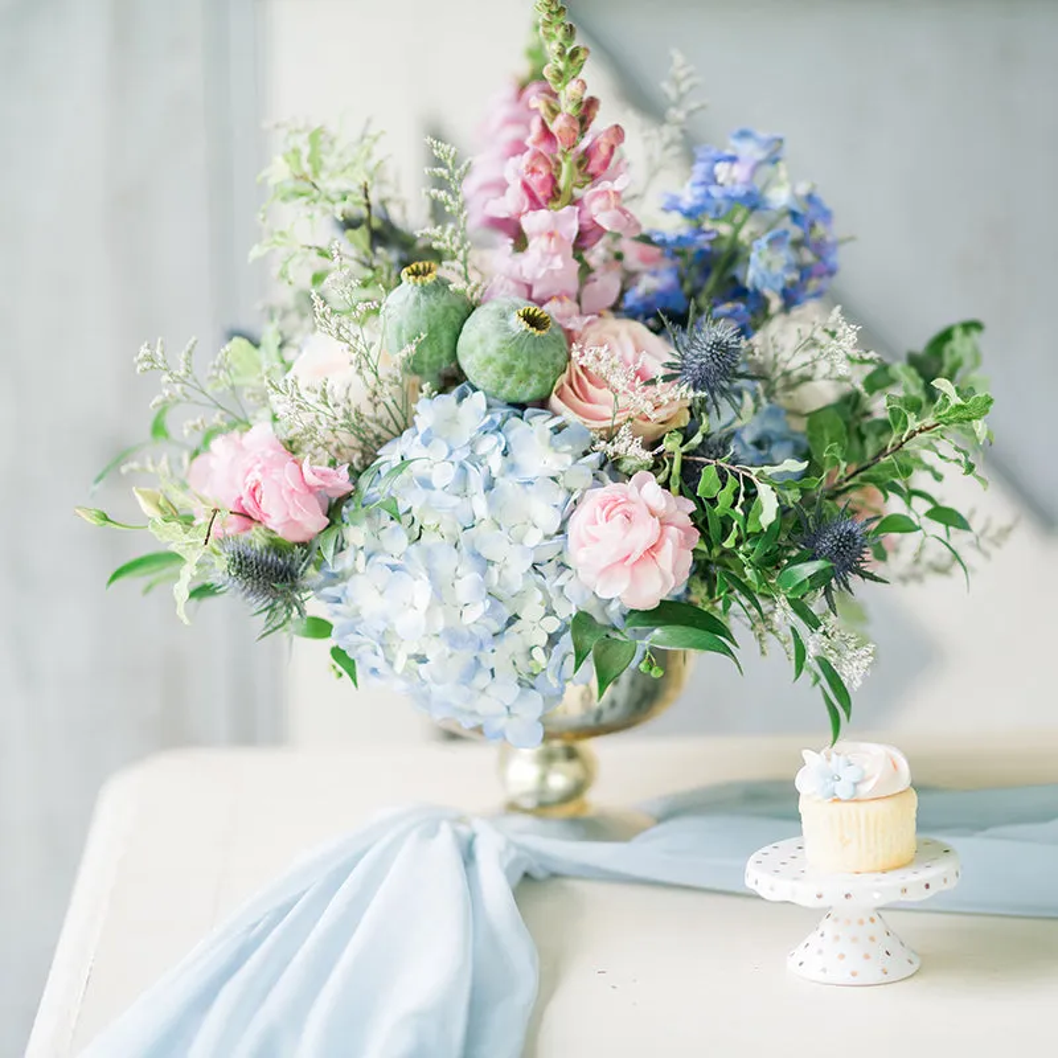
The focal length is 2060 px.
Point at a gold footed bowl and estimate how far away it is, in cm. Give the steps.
Location: (574, 758)
Endpoints: (530, 813), (675, 651)
Size in the image = sqrt((675 - 530)**2 + (813 - 651)**2) = 217 px
Physical size ~ 12.8 cm
Depth = focal length * physical size / size in the image = 2060 * 12.8 / 217 = 121.5 cm
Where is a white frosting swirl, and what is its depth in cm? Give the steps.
Location: (853, 771)
Endpoints: (798, 775), (910, 769)
Size in the image = sqrt((910 - 798)**2 + (775 - 769)**2) = 112 px
Physical size ~ 5.3 cm
Depth = focal length * physical size / size in the image = 2060 * 5.3 / 112 = 97.5 cm
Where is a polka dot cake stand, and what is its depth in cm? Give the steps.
Location: (852, 909)
Endpoints: (746, 882), (950, 888)
Size in the image = sqrt((950 - 746)**2 + (888 - 882)**2) = 204 px
Physical size ~ 9.6 cm
Depth = focal length * physical size / size in the image = 2060 * 9.6 / 204 = 96.9 cm
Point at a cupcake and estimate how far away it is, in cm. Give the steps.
Location: (857, 808)
Endpoints: (848, 742), (865, 870)
Size in the image = sqrt((865 - 848)**2 + (870 - 742)**2) = 129 px
Physical size ~ 6.0 cm
Depth = focal length * physical size / size in the image = 2060 * 6.0 / 129 = 95.8 cm
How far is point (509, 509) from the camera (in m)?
1.033
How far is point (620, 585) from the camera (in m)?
1.010
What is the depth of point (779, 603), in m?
1.033
